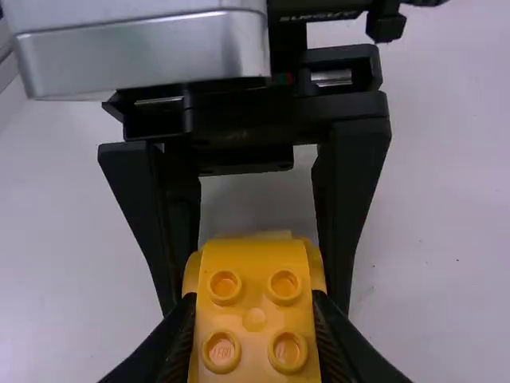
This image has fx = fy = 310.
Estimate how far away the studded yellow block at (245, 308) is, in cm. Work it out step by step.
True span ≈ 3.1 cm
Endpoints: (196, 308), (311, 308)
Span in pixels = 311 - 196 = 115 px
Depth = focal length * true span / span in pixels = 310 * 3.1 / 115 = 8.4 cm
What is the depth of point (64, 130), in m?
0.230
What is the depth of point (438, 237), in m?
0.150
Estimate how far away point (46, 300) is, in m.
0.152
